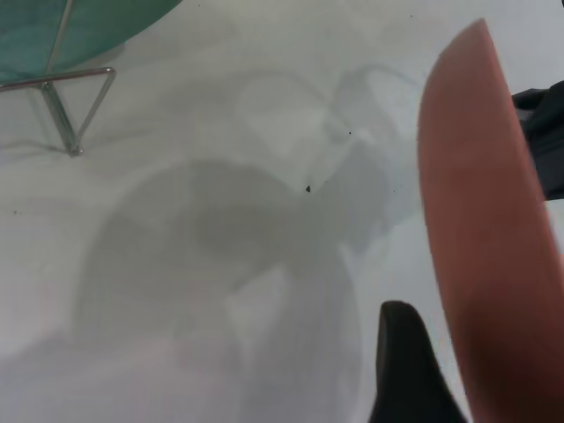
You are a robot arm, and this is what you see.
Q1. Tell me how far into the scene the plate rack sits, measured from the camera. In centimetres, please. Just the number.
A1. 29.8

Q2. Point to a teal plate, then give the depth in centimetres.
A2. 53,35, 26.8 cm

